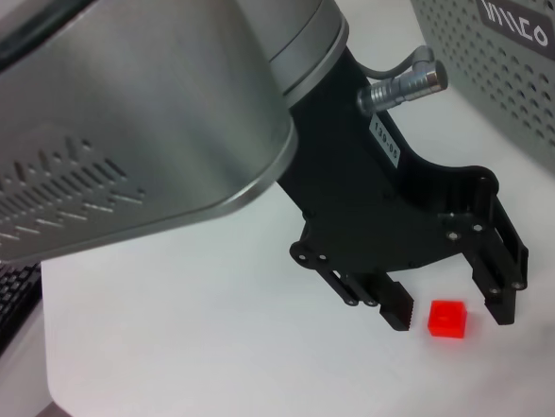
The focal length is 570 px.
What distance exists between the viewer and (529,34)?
9.36 inches

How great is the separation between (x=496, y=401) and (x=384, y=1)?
36.0cm

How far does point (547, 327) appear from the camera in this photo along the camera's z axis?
0.260 metres

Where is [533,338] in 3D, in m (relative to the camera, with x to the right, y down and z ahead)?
(0.117, 0.059, 0.260)

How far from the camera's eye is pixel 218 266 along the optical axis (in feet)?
1.266

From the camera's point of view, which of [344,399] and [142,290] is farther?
[142,290]

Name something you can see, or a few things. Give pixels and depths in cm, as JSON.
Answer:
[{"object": "block", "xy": [448, 318], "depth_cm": 27.6}]

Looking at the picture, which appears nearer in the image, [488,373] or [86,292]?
[488,373]

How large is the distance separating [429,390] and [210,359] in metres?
0.131

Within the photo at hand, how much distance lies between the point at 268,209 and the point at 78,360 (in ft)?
0.533

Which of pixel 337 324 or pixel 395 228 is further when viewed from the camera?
pixel 337 324

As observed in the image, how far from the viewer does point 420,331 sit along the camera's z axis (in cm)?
28.8

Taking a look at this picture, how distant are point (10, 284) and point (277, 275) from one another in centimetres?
59.1

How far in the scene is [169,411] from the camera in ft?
1.079

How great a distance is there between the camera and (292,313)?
0.332 metres

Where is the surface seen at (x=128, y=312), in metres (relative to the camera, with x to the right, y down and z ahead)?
(-0.102, 0.071, 0.398)

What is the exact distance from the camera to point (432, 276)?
0.998 ft

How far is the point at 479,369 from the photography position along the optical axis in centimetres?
26.3
